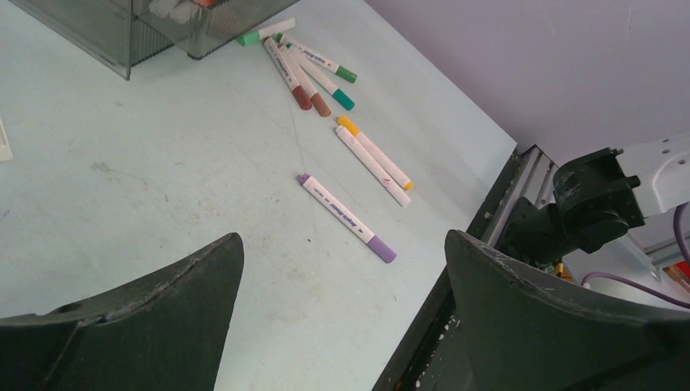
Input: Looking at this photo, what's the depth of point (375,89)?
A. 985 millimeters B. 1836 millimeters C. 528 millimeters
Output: C
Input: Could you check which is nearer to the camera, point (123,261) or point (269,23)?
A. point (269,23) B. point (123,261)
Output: B
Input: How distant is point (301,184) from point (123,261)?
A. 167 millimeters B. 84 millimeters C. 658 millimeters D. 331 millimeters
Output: A
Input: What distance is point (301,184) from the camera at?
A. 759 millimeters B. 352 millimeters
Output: B
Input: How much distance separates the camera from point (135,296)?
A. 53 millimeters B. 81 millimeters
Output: B
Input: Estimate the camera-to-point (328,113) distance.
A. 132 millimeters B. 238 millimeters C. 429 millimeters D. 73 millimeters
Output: C
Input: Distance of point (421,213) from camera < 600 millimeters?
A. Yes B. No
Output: A
